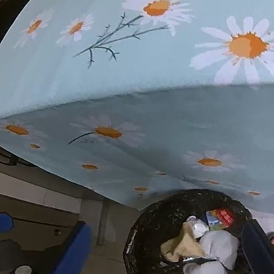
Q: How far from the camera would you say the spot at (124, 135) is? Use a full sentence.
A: In camera coordinates, the spot at (124, 135) has a depth of 19.4 cm.
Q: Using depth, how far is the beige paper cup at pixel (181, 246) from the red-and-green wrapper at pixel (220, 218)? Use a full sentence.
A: The 3D distance between the beige paper cup at pixel (181, 246) and the red-and-green wrapper at pixel (220, 218) comes to 10.1 cm.
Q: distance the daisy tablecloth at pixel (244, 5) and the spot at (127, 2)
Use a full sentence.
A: A string stretched from the daisy tablecloth at pixel (244, 5) to the spot at (127, 2) would measure 9.5 cm.
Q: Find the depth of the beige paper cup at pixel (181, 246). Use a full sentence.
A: Seen from the camera, the beige paper cup at pixel (181, 246) lies at a depth of 44.5 cm.
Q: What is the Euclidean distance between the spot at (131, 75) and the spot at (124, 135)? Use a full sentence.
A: The spot at (124, 135) lies at a distance from the spot at (131, 75) of about 7.2 cm.
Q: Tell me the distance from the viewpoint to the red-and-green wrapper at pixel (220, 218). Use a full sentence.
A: Looking through the camera, the red-and-green wrapper at pixel (220, 218) is about 43.2 cm away.
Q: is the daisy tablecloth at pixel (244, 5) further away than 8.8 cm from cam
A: Yes
